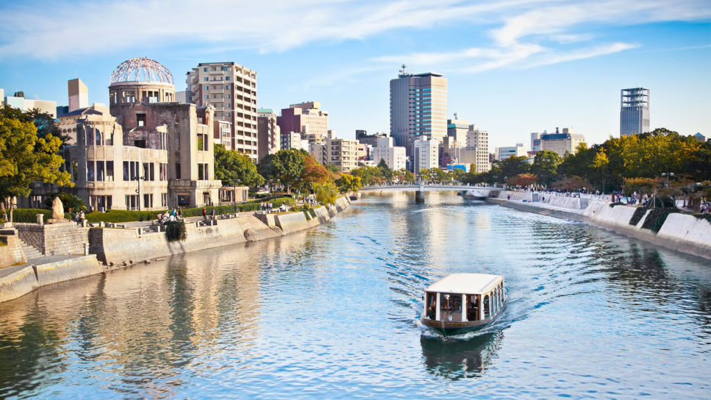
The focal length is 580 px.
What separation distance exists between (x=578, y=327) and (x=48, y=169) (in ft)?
148

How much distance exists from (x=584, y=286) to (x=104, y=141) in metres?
56.7

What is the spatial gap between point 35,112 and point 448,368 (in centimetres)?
6813

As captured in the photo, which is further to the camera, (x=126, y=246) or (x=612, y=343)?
(x=126, y=246)

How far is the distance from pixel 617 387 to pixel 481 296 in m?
8.65

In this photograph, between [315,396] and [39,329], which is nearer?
[315,396]

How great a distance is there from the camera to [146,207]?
76375mm

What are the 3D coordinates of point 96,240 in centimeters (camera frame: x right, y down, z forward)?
(-2239, 351, 4966)

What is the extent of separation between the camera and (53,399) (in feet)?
79.8

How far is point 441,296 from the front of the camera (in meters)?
32.5

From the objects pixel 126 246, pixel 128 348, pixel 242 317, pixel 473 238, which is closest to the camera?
pixel 128 348

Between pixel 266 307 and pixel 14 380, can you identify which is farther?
pixel 266 307

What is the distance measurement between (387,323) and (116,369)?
1509 centimetres

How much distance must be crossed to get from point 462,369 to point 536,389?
3.84m

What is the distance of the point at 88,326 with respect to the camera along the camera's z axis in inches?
1319

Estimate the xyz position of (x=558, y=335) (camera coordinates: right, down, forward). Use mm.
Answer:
(11355, 7589, 32156)

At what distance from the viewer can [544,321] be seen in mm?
34875

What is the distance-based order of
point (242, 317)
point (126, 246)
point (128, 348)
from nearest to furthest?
point (128, 348), point (242, 317), point (126, 246)

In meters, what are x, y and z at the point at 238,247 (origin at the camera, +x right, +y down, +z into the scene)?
(-13.45, 5.47, 66.12)

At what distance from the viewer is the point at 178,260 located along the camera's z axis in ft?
183

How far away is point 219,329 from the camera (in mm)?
33344

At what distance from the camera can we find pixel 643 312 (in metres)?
36.6

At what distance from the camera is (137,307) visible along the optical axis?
37531 millimetres
